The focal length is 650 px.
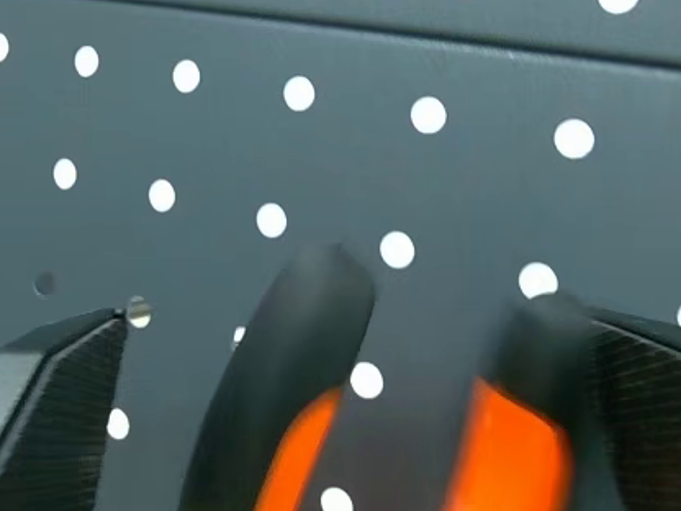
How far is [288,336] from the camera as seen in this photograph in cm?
11.8

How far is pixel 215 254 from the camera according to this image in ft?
0.420

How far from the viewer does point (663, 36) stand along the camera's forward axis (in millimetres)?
110

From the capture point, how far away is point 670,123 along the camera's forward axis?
110mm

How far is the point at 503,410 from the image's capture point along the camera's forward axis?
0.109m

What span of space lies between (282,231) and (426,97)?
0.036 metres

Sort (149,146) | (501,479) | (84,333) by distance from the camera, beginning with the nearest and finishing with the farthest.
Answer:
(84,333) < (501,479) < (149,146)

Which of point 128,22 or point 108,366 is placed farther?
point 128,22

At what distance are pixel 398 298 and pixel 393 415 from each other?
21 millimetres

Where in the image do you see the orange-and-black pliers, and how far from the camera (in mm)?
(516, 480), 106 mm

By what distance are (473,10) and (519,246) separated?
43 millimetres

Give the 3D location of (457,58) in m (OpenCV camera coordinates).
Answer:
(0.021, -0.035, 0.119)

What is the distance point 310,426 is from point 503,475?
3.3 centimetres

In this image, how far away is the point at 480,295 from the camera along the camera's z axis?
0.115 m

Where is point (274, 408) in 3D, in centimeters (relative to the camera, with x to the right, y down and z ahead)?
(-1.2, 2.7, 11.4)

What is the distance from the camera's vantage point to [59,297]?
0.138 metres

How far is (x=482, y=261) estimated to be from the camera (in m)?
0.116

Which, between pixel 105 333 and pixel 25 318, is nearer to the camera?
pixel 105 333
